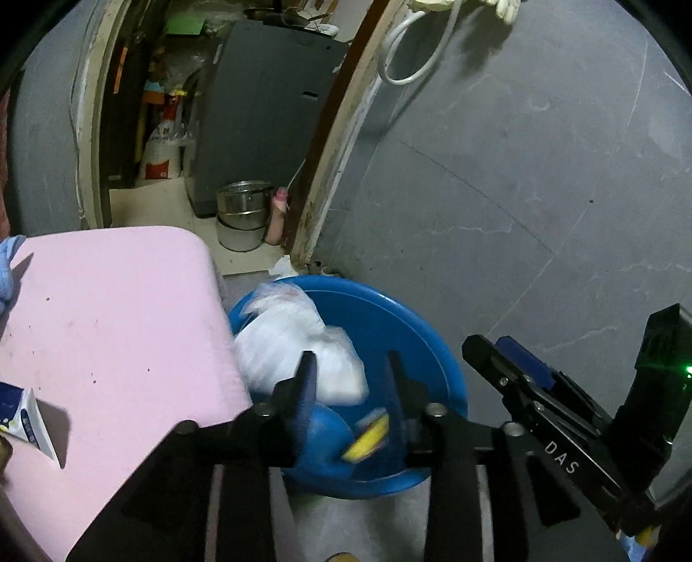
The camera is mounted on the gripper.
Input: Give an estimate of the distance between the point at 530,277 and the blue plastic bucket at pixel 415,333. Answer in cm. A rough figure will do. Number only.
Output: 33
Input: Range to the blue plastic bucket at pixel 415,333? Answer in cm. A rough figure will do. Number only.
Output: 34
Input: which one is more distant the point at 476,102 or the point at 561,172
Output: point at 476,102
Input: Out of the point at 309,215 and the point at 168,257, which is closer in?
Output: point at 168,257
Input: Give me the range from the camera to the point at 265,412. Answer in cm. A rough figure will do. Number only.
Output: 8
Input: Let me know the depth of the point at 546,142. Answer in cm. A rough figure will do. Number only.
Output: 37
